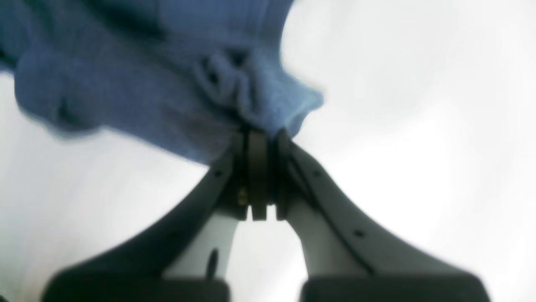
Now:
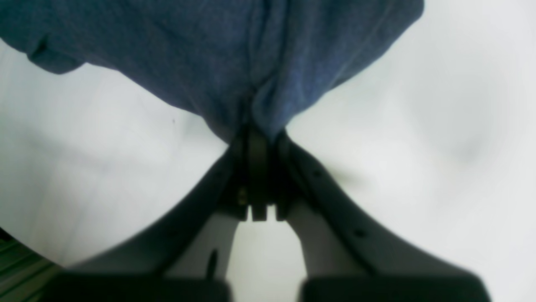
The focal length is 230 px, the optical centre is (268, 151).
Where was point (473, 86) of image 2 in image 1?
hidden
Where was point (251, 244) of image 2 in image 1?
out of view
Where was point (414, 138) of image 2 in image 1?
[290, 242]
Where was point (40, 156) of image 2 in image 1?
[12, 252]
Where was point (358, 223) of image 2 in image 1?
on the gripper
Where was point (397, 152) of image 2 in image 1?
[281, 250]
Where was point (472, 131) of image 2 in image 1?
hidden
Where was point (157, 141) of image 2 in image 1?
[115, 242]
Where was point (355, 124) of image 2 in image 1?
[255, 233]
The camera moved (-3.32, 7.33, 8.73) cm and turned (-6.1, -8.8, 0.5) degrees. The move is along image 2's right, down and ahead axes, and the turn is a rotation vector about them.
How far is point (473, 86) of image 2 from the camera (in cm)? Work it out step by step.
Same point in image 1: hidden, so can't triangulate
Depth ≈ 13.4 cm
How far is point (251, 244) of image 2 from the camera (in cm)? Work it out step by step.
Same point in image 1: out of view, so can't triangulate
Depth ≈ 17.2 cm
